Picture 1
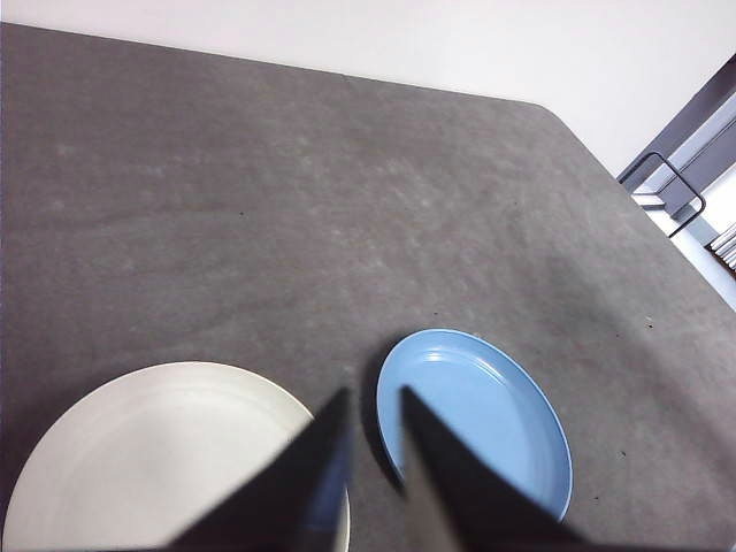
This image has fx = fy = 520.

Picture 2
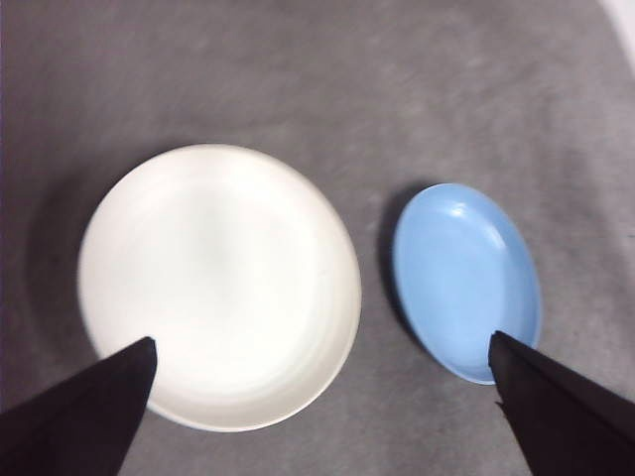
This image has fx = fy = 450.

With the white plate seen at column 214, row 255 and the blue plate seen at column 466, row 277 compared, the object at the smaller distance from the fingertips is the white plate.
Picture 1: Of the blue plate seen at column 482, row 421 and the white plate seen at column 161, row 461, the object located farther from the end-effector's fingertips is the blue plate.
